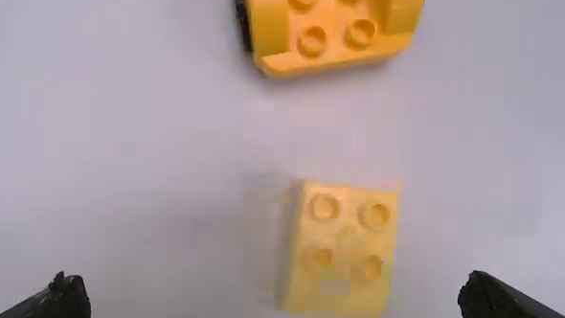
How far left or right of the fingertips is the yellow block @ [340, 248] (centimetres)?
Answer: Right by 2.3 centimetres
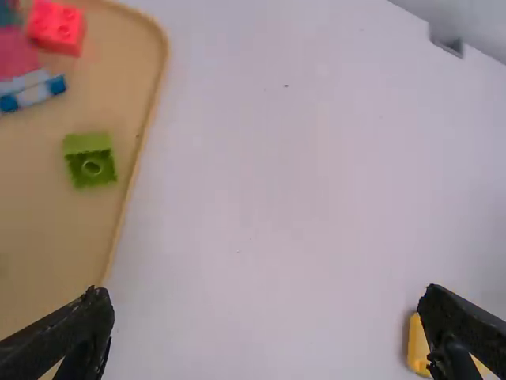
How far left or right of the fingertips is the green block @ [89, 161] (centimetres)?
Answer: Left by 12.4 centimetres
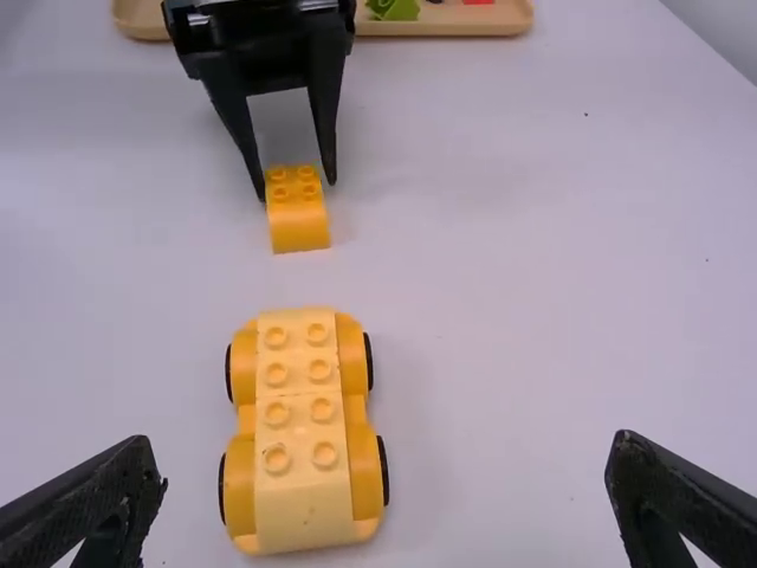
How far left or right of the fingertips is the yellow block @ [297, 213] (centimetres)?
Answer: Left by 4.6 centimetres
